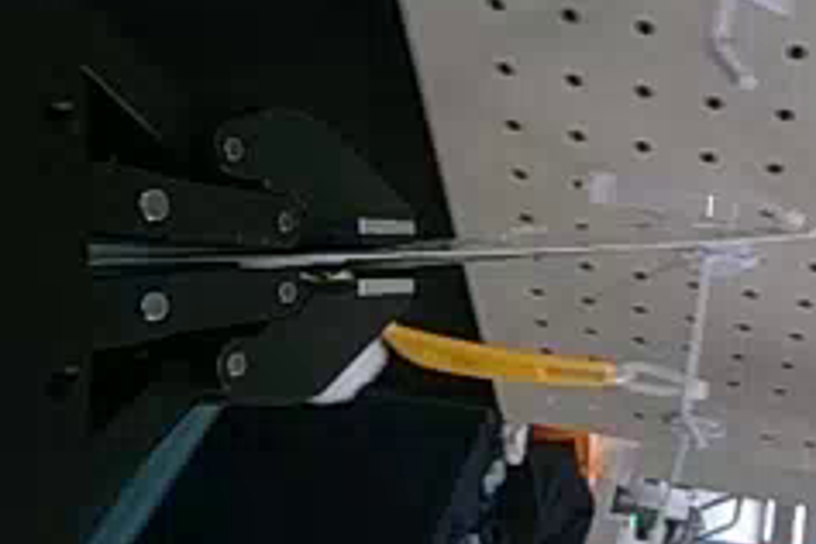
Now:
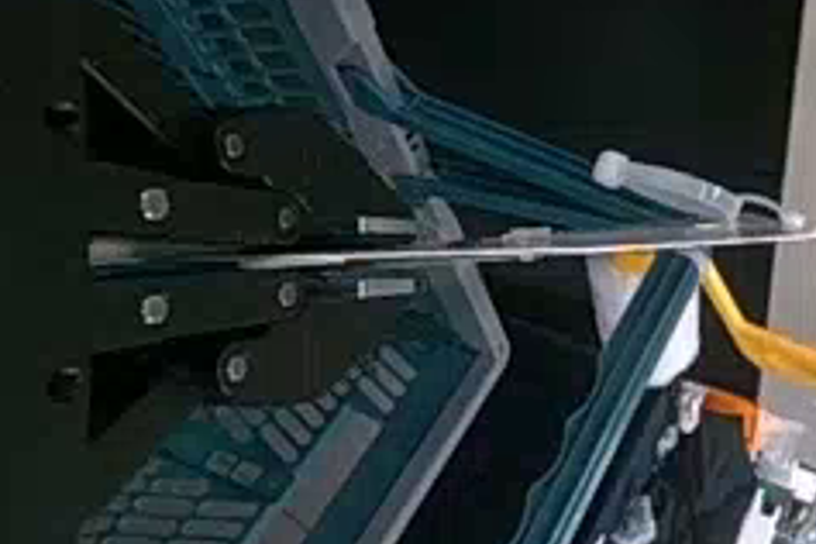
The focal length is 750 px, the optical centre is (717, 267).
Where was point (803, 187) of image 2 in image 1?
[466, 198]
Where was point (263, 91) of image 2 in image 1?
out of view
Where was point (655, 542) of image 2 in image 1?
out of view
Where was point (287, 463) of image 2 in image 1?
out of view
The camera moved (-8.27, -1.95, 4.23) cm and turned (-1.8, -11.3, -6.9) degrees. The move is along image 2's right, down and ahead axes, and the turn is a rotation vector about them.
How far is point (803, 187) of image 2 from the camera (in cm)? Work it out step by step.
In image 1: (466, 198)
Lens distortion: small
Without the rotation = (466, 198) rotated by (1.8, 11.3, 6.9) degrees = (632, 158)
Shift in x = 632 − 803 = -171 px
Pixels from centre = 632 − 717 = -85 px
Depth = (focal length × move right − pixels from centre × move ahead) / shift = (750 × (-8.27) − (-85) × 4.23) / (-171) = (-6202.5 − (-359.55)) / (-171) = -5842.95 / (-171) = 34.2 cm
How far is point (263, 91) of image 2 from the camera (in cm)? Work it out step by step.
In image 1: out of view, so can't triangulate
Depth ≈ 26.0 cm
